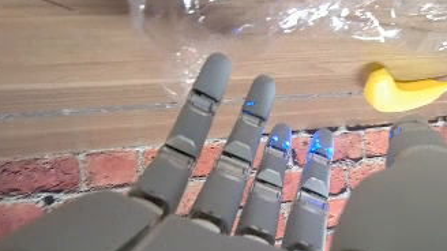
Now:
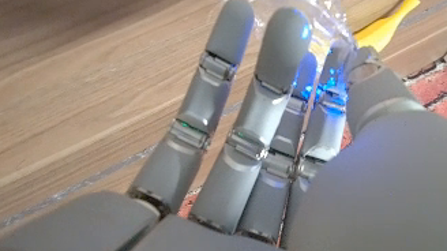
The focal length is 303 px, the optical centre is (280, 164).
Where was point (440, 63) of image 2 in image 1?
[442, 120]
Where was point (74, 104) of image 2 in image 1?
[149, 53]
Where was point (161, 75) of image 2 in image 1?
[239, 57]
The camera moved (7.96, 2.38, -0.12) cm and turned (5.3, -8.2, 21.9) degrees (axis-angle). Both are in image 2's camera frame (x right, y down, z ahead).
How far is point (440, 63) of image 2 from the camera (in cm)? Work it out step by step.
In image 1: (442, 120)
Lens distortion: small, but non-square pixels can throw off triangulation
Depth by eye ~ 75.5 cm
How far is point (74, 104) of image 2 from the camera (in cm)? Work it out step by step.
In image 1: (149, 53)
Lens distortion: small, but non-square pixels can throw off triangulation
Depth by eye ~ 23.2 cm
